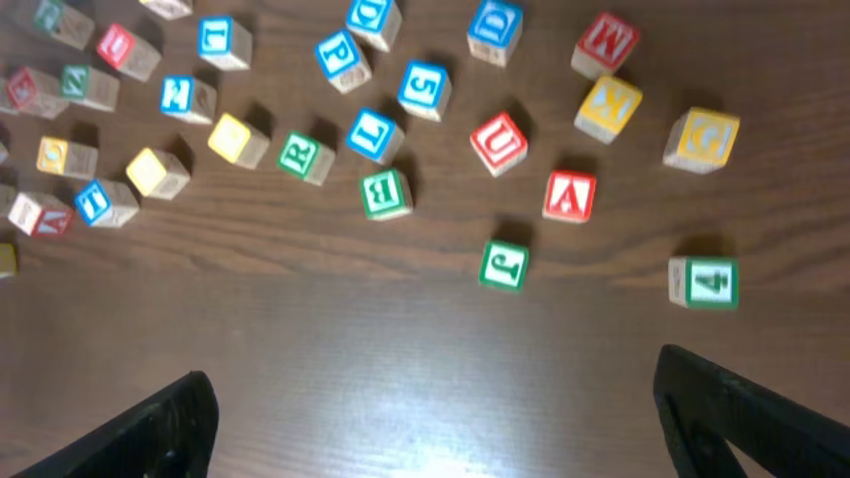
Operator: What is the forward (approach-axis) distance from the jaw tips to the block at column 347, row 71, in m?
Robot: Approximately 0.277 m.
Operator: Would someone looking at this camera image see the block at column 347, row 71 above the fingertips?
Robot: Yes.
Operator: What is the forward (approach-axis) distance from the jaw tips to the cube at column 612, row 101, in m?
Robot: Approximately 0.225 m.
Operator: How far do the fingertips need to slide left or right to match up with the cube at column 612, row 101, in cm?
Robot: 12.6 cm right to line up with the cube at column 612, row 101.
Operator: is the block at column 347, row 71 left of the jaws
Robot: yes
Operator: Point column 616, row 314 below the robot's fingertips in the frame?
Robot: No.
